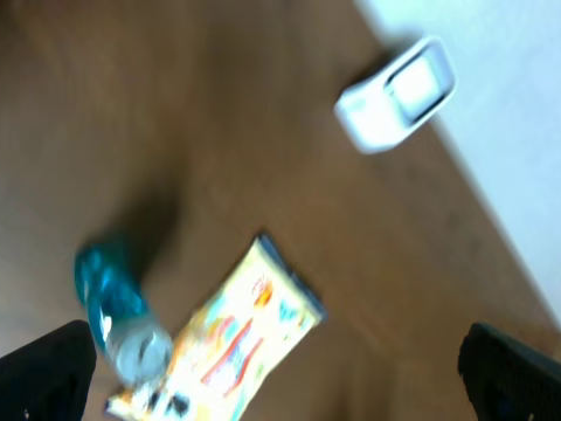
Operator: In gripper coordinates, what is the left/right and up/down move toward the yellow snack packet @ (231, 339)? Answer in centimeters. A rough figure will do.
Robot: 4 centimeters left / 22 centimeters down.
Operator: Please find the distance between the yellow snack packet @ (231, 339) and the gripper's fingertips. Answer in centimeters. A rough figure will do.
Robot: 32 centimeters.
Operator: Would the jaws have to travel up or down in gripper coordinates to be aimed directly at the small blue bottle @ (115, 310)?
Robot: Down.
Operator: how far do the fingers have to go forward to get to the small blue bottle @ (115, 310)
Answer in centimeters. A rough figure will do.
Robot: 12 centimeters.
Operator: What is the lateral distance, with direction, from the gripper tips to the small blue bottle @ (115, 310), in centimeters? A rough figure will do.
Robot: 10 centimeters left.
